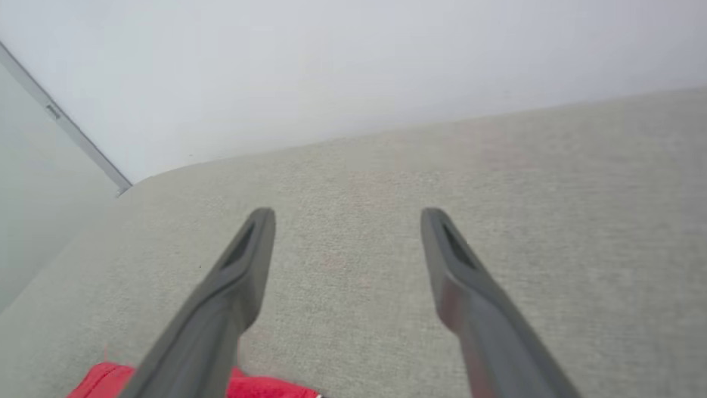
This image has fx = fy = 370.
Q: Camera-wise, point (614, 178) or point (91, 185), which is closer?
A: point (614, 178)
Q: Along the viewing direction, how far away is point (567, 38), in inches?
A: 18.5
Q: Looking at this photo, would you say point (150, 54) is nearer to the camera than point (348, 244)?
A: No
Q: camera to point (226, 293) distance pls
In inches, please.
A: 3.1
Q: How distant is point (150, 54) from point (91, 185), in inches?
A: 19.7
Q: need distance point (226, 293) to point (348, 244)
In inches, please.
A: 9.5
